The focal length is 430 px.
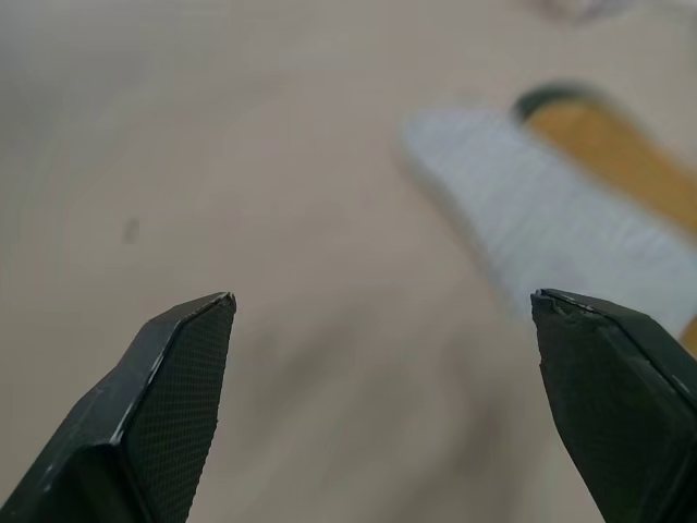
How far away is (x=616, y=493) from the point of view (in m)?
0.07

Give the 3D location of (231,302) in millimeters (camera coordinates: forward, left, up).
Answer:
(103, 27, -10)

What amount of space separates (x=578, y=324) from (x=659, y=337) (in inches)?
0.54

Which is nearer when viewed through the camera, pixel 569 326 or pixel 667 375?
pixel 667 375

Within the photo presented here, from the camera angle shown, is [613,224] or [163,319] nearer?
[163,319]

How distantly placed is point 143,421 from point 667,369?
7.4 cm

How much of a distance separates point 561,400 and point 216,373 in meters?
0.07

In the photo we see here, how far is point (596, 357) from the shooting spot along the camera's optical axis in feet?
0.24

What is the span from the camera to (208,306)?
3.50 inches

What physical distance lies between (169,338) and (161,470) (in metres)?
0.02

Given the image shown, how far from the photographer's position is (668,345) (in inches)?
2.57

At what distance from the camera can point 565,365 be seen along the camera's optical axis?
84mm

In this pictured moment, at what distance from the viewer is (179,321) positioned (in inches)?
2.93

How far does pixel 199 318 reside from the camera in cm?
8.1

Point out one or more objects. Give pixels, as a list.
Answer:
- grey sock [543,219]

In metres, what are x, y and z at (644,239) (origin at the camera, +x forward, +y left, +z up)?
(0.205, -0.145, 0.011)

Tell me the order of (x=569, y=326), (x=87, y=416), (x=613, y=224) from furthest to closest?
(x=613, y=224) > (x=569, y=326) > (x=87, y=416)

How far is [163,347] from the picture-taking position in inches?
2.67
